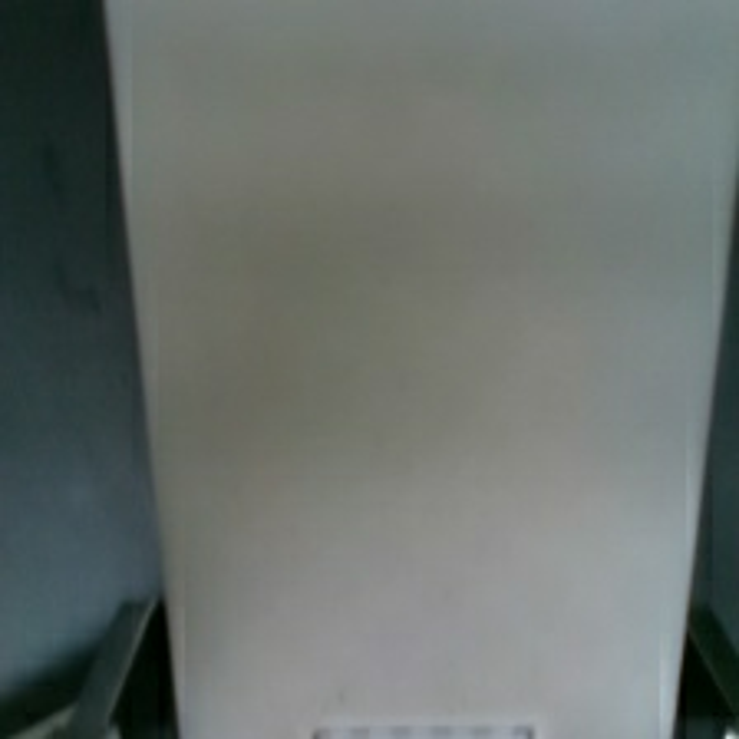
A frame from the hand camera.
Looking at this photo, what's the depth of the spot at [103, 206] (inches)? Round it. 8
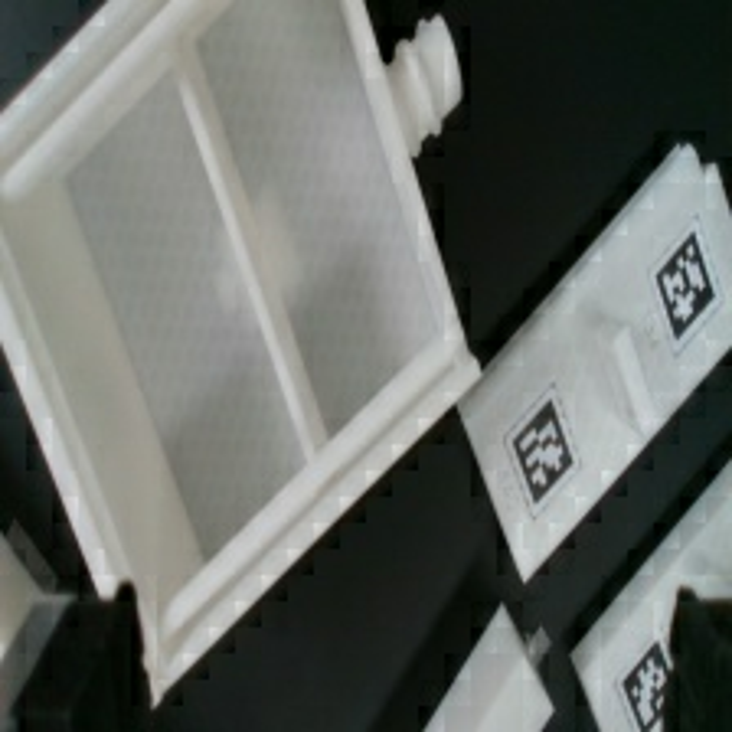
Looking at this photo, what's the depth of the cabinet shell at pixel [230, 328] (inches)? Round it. 9
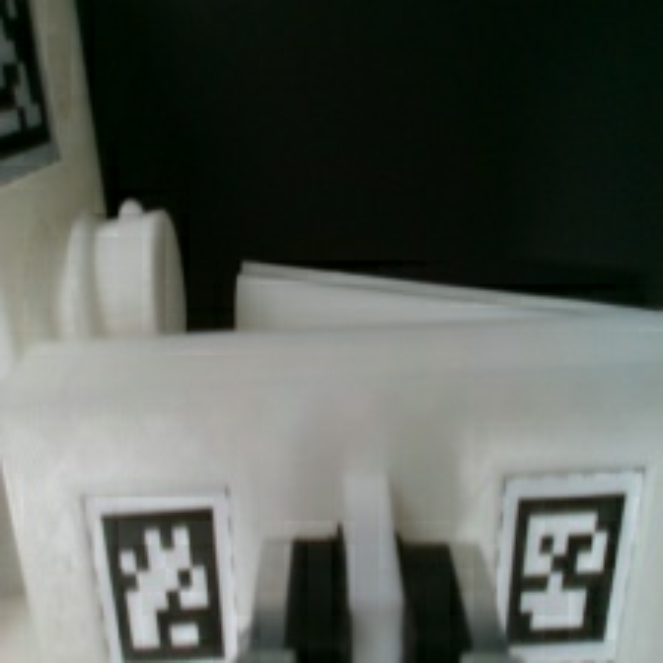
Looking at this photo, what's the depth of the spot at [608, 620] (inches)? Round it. 4
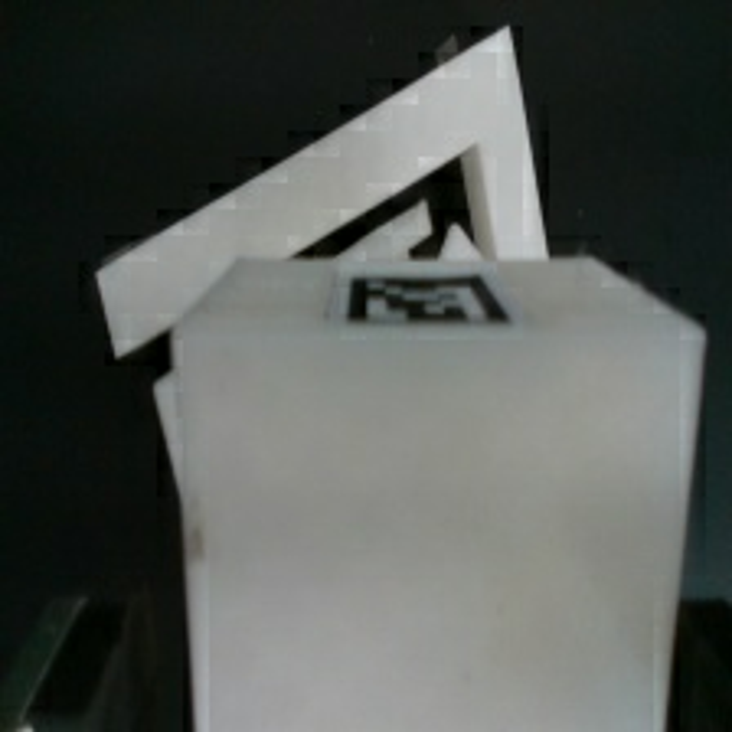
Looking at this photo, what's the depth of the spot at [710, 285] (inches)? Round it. 10
